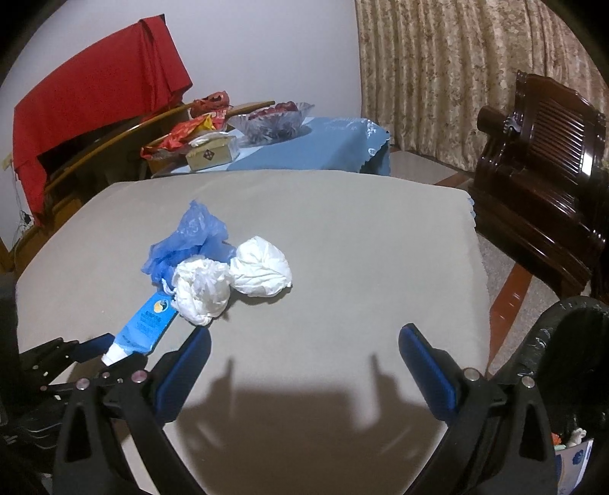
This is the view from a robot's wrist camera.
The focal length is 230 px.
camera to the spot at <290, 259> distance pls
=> 236 millimetres
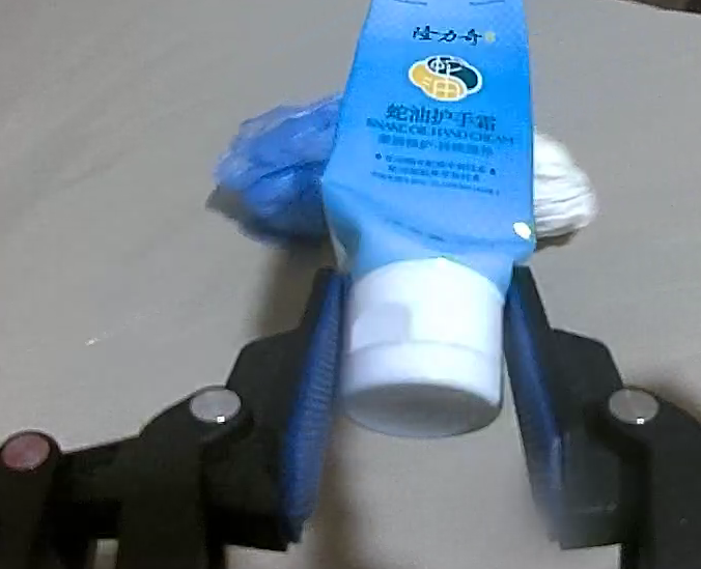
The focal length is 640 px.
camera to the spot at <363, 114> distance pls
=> 145 millimetres
